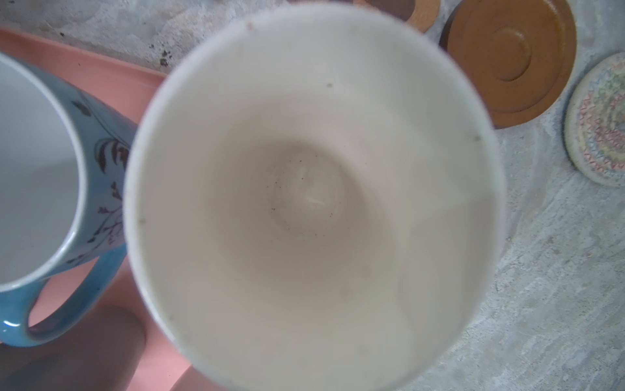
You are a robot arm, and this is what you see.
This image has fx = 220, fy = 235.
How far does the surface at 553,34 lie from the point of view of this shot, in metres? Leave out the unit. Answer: 0.180
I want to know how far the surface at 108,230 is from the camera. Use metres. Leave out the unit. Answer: 0.094
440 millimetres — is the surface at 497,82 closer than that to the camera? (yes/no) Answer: yes
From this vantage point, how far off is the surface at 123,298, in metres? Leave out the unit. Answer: 0.190
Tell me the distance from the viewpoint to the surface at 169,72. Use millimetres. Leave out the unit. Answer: 175
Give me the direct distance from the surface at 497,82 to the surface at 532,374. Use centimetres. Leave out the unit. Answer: 26.8
